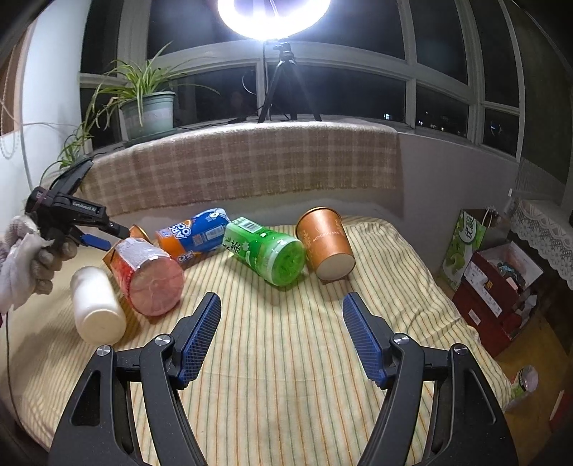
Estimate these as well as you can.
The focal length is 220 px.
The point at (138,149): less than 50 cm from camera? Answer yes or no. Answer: yes
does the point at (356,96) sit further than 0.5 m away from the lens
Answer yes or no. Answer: yes
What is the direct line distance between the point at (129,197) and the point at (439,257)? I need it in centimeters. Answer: 86.1 cm
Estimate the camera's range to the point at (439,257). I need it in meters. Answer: 0.583 m
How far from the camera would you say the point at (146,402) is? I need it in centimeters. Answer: 4.3 cm
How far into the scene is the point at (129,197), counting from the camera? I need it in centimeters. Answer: 36.7 cm
